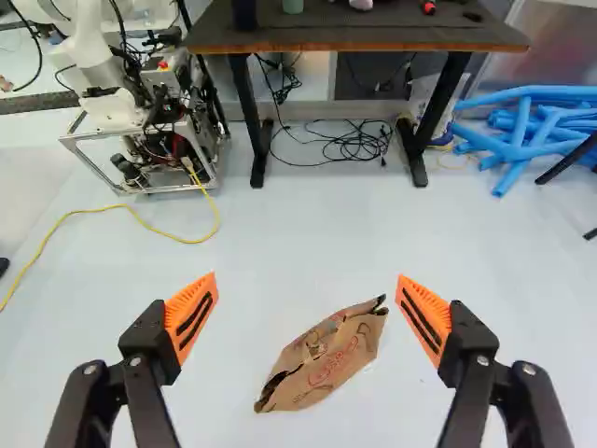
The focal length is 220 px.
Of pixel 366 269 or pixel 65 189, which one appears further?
pixel 65 189

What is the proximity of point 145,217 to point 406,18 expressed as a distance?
1370 millimetres

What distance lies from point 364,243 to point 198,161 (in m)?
0.85

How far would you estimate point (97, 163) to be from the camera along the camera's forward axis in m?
1.33

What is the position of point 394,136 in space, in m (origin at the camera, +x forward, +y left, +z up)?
(1.403, -0.553, 0.603)

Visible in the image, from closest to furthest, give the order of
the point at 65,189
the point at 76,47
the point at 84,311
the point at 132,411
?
the point at 132,411, the point at 76,47, the point at 84,311, the point at 65,189

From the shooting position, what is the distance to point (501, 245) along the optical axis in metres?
0.99

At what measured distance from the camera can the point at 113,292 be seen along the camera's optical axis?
2.983 ft

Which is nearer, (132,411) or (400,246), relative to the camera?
(132,411)

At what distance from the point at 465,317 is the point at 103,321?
3.871 ft

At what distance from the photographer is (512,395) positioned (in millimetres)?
98

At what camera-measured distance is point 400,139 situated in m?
1.39

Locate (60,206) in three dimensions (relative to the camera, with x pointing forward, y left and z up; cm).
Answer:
(115.8, 132.1, 13.6)

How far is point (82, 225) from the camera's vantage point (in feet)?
3.58

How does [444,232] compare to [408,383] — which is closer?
[408,383]

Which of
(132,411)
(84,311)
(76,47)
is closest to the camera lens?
(132,411)

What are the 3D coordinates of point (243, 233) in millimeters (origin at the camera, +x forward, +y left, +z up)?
(1048, 295, -7)

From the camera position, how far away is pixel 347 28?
2.307ft

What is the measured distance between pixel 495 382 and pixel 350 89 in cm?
158.1

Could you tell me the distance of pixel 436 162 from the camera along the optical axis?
127.1cm

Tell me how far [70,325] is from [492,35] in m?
1.82

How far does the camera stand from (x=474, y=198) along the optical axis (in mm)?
1134

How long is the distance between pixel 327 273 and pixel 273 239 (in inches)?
11.60
